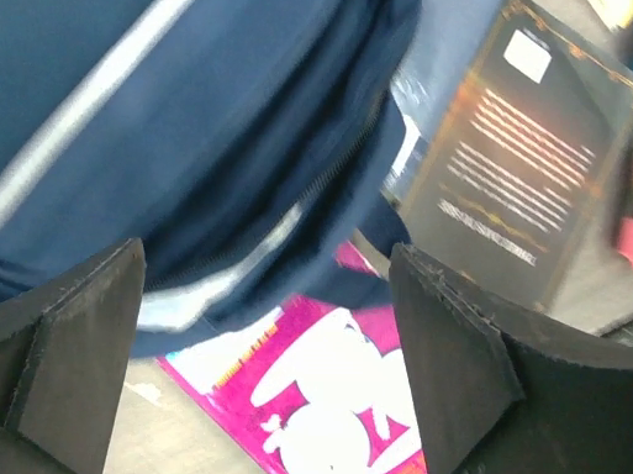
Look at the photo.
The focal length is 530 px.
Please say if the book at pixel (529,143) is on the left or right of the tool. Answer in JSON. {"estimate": "right"}
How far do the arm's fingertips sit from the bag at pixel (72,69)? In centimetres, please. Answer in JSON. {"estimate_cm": 13.3}
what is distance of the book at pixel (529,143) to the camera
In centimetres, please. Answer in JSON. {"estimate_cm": 38.3}
